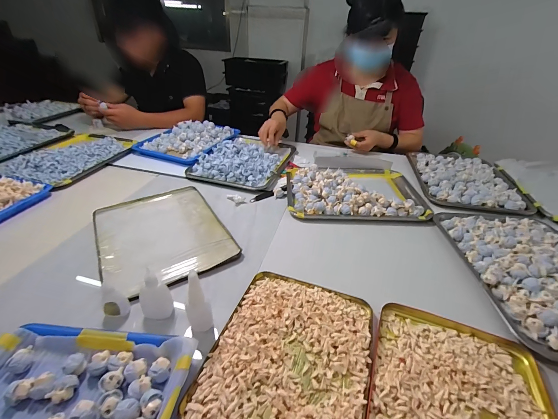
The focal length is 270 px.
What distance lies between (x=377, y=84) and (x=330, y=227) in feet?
2.122

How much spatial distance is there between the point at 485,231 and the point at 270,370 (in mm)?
535

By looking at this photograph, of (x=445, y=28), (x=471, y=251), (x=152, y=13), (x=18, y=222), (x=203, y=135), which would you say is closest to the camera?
(x=471, y=251)

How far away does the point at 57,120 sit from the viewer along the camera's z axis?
1.108 m

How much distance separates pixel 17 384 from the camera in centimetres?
31.6

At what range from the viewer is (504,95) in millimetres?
1754

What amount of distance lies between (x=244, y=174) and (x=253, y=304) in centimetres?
42.4

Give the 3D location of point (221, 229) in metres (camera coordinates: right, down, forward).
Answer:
(-0.123, 0.043, 0.592)

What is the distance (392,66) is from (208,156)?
2.276ft

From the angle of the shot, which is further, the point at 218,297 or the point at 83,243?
the point at 83,243

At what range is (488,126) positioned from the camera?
6.104ft

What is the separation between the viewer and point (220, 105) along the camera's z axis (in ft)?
7.663

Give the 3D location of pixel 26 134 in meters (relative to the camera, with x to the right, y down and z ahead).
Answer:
(-0.855, -0.254, 0.928)

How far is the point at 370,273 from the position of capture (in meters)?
0.589

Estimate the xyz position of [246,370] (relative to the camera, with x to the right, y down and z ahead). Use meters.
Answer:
(-0.041, 0.204, 0.347)

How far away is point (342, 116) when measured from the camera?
102.8 cm

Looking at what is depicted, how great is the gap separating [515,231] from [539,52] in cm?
167.8

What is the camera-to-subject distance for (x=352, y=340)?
38.3cm

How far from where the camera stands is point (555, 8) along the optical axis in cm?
144.8

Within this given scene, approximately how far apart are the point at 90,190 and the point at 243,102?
1418 mm

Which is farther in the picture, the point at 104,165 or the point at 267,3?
the point at 267,3

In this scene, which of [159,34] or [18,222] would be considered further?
[159,34]

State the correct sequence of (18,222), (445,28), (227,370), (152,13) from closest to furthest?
(227,370) < (18,222) < (152,13) < (445,28)
